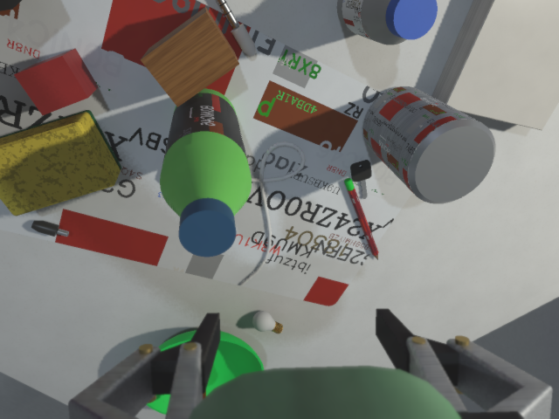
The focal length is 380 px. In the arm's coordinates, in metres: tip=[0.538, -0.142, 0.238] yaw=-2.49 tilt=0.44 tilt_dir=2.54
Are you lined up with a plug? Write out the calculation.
Plug: at (238, 30)
Going straight down, the gripper lands at: (245, 131)
Offset right in the picture ~ -0.002 m
Offset up in the picture ~ 0.091 m
Picture right, in the arm's axes = (cos(yaw), sin(yaw)) = (cos(-2.49), sin(-2.49)) = (-0.795, -0.606)
Picture up, in the arm's axes = (-sin(yaw), cos(yaw)) = (0.606, -0.795)
Move = offset right * picture right + offset up * picture up = -0.002 * (-0.795, -0.606) + 0.091 * (0.606, -0.795) = (0.057, -0.071) m
Goal = tip + move = (0.538, -0.142) + (0.057, -0.071) = (0.595, -0.213) m
Distance to move = sqrt(0.057**2 + (-0.071)**2) = 0.091 m
Lined up (within 0.02 m)? 0.091 >= 0.02, so no
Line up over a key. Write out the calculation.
Key: at (362, 175)
Going straight down, the gripper lands at: (245, 131)
Offset right in the picture ~ 0.125 m
Offset up in the picture ~ -0.056 m
Picture right, in the arm's axes = (cos(yaw), sin(yaw)) = (cos(-2.49), sin(-2.49)) = (-0.795, -0.606)
Picture up, in the arm's axes = (-sin(yaw), cos(yaw)) = (0.606, -0.795)
Move = offset right * picture right + offset up * picture up = 0.125 * (-0.795, -0.606) + (-0.056) * (0.606, -0.795) = (-0.133, -0.031) m
Goal = tip + move = (0.538, -0.142) + (-0.133, -0.031) = (0.405, -0.173) m
Distance to move = sqrt((-0.133)**2 + (-0.031)**2) = 0.137 m
Lined up already (within 0.02 m)? 0.137 >= 0.02, so no
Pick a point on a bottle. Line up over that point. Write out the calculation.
Bottle: at (205, 173)
Going straight down, the gripper lands at: (245, 131)
Offset right in the picture ~ -0.037 m
Offset up in the picture ~ 0.033 m (as if seen from straight overhead; perspective puts the point's pixel below the landing spot)
Picture right, in the arm's axes = (cos(yaw), sin(yaw)) = (cos(-2.49), sin(-2.49)) = (-0.795, -0.606)
Picture up, in the arm's axes = (-sin(yaw), cos(yaw)) = (0.606, -0.795)
Move = offset right * picture right + offset up * picture up = -0.037 * (-0.795, -0.606) + 0.033 * (0.606, -0.795) = (0.049, -0.004) m
Goal = tip + move = (0.538, -0.142) + (0.049, -0.004) = (0.587, -0.146) m
Distance to move = sqrt(0.049**2 + (-0.004)**2) = 0.049 m
Lined up already (within 0.02 m)? 0.049 >= 0.02, so no
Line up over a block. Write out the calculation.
Block: at (190, 58)
Going straight down, the gripper lands at: (245, 131)
Offset right in the picture ~ -0.041 m
Offset up in the picture ~ 0.079 m
Picture right, in the arm's axes = (cos(yaw), sin(yaw)) = (cos(-2.49), sin(-2.49)) = (-0.795, -0.606)
Picture up, in the arm's axes = (-sin(yaw), cos(yaw)) = (0.606, -0.795)
Move = offset right * picture right + offset up * picture up = -0.041 * (-0.795, -0.606) + 0.079 * (0.606, -0.795) = (0.080, -0.038) m
Goal = tip + move = (0.538, -0.142) + (0.080, -0.038) = (0.618, -0.180) m
Distance to move = sqrt(0.080**2 + (-0.038)**2) = 0.089 m
Lined up already (within 0.02 m)? 0.089 >= 0.02, so no
